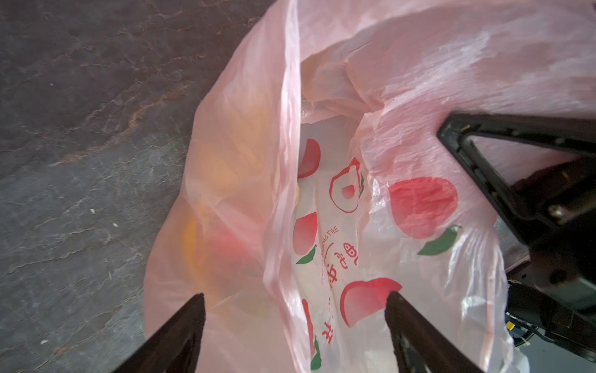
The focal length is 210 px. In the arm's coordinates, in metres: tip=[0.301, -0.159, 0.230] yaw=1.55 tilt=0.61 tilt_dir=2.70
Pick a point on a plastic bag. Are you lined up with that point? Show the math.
Plastic bag: pixel (501, 69)
Where the gripper would land if lowered vertically: (253, 234)
Offset right in the picture: about 0.097 m
Offset up in the picture: about 0.104 m
Picture right, in the arm's axes = (cos(yaw), sin(yaw)) = (cos(1.55), sin(1.55)) = (0.021, 1.000)
Picture up, in the arm's axes = (-sin(yaw), cos(yaw)) = (-1.000, 0.021)
Move = offset right * picture right + offset up * picture up = 0.097 * (0.021, 1.000) + 0.104 * (-1.000, 0.021) = (-0.102, 0.099) m
Goal = tip + move = (0.301, -0.159) + (-0.102, 0.099) = (0.199, -0.060) m
Distance to move = sqrt((-0.102)^2 + 0.099^2) = 0.142 m
Lined up (within 0.02 m)? 0.142 >= 0.02, so no
